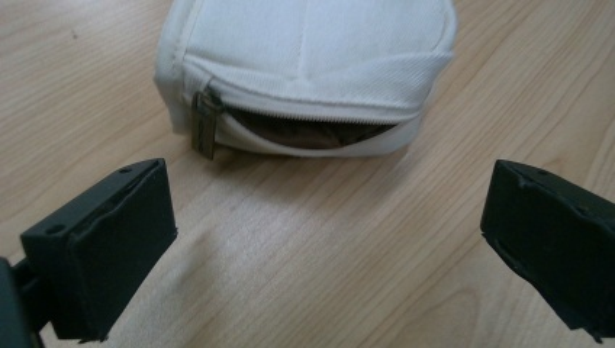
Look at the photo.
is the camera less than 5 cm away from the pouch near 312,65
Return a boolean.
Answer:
false
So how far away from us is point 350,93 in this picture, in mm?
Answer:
96
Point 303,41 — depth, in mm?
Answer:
105
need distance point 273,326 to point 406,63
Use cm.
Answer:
9.4
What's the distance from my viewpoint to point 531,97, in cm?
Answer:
15.8
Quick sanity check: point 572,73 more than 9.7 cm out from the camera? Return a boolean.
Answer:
true
